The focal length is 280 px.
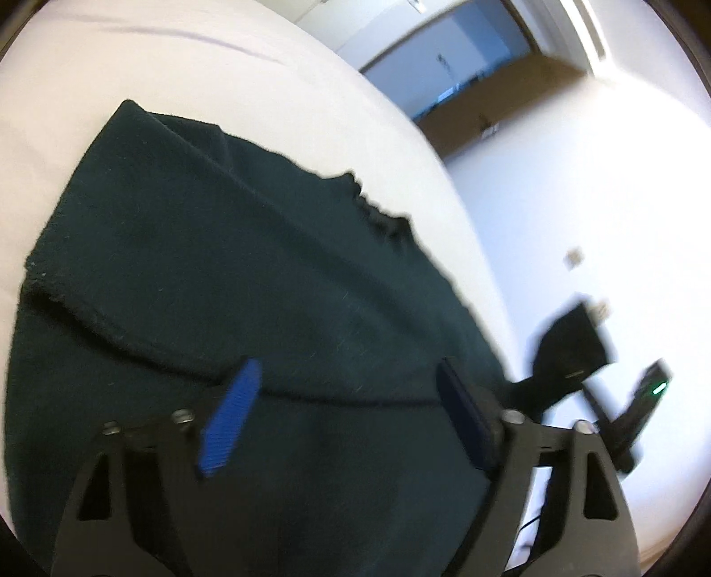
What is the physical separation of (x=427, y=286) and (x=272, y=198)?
8.07 inches

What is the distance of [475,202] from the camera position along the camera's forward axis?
2034mm

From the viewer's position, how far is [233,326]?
126 mm

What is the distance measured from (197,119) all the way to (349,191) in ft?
0.58

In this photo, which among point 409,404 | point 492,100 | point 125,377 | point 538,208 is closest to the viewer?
point 125,377

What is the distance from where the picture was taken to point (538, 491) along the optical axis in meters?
0.37

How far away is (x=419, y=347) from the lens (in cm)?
24.7

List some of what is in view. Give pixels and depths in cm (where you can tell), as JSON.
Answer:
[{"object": "bed", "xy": [132, 66]}, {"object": "dark sweater", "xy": [275, 285], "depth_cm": 15.7}]

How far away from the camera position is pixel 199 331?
111mm

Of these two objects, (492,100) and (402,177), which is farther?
(492,100)

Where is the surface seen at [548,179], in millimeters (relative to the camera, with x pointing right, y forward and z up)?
(1465, 1583, 825)

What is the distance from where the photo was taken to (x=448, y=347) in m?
0.29

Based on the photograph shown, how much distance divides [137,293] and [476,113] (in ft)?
10.34

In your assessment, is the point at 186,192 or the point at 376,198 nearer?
the point at 186,192

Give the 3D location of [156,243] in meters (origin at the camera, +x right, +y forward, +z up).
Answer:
(-0.098, 0.109, 0.023)

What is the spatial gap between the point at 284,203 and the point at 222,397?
0.527 feet

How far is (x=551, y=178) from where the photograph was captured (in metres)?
1.57

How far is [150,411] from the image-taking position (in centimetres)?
7.8
